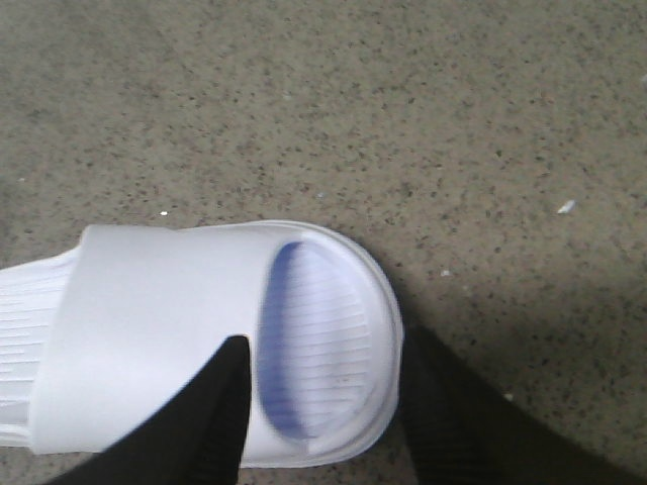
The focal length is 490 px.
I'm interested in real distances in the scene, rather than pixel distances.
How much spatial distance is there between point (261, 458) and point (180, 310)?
0.191 ft

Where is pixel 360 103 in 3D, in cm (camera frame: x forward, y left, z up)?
(25.7, -1.7, 6.7)

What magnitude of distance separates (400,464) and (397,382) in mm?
35

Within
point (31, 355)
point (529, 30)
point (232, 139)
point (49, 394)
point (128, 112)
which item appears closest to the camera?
point (49, 394)

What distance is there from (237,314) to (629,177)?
0.532 ft

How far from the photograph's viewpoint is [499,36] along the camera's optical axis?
0.814ft

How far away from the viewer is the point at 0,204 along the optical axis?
0.31 metres

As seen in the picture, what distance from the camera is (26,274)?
21.3 centimetres

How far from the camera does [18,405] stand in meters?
0.18

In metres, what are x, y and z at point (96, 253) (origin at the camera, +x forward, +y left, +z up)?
(0.194, 0.090, -0.008)

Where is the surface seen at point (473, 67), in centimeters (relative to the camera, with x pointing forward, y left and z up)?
(24.5, -7.2, 8.1)

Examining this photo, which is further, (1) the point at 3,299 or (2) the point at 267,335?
(1) the point at 3,299

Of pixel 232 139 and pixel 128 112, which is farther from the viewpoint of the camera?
pixel 128 112

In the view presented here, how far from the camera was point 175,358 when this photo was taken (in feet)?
0.56

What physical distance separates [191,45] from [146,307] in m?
0.20

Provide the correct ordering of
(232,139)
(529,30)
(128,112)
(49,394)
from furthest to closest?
1. (128,112)
2. (232,139)
3. (529,30)
4. (49,394)

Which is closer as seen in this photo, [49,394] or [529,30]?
[49,394]

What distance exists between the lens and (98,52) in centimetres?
35.0

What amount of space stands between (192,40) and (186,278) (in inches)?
7.86

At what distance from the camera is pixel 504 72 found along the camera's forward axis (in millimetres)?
238

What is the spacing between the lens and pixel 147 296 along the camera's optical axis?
18.1cm

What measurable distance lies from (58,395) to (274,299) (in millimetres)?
81

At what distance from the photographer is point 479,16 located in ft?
0.84
